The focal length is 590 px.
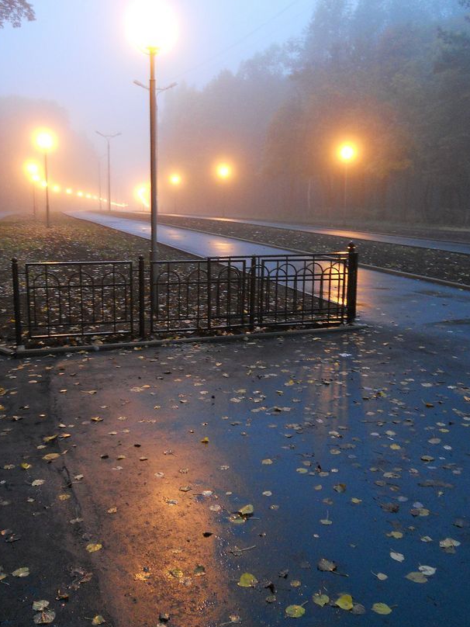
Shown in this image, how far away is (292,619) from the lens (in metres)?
3.19

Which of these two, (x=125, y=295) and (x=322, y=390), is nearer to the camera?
(x=322, y=390)

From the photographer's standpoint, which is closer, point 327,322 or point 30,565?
point 30,565

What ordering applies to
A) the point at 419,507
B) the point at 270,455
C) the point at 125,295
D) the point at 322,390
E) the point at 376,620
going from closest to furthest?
the point at 376,620
the point at 419,507
the point at 270,455
the point at 322,390
the point at 125,295

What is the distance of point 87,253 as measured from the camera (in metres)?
21.3

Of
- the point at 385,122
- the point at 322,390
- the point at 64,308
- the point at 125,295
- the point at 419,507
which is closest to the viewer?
the point at 419,507

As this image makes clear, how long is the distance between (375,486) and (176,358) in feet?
15.3

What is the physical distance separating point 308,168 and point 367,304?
48479 millimetres

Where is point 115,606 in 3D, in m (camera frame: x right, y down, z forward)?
(-0.67, 1.62, 3.30)

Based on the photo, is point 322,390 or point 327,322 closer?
point 322,390

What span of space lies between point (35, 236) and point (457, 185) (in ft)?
109

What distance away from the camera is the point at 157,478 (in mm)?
4865

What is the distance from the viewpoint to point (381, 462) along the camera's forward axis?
5.16m

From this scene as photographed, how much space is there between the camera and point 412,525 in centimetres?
414

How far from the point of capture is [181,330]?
10.3 m

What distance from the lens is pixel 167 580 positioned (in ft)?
11.6

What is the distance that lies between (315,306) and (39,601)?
10264 millimetres

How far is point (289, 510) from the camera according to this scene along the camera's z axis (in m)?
4.34

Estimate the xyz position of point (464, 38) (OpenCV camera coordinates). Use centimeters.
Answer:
(1527, -1833, 3976)

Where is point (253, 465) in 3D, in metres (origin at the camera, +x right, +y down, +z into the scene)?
(0.16, 1.30, 5.10)

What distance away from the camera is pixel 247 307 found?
12839mm

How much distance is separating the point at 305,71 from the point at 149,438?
57138 millimetres

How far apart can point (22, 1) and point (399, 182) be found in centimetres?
3736
